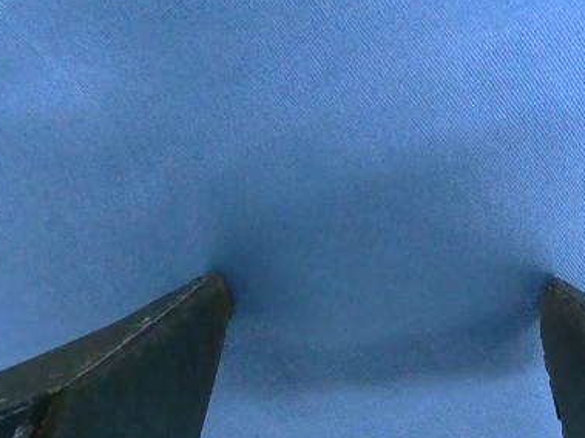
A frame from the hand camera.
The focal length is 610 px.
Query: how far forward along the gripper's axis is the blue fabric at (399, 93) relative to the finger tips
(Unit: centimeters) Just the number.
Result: 2.4
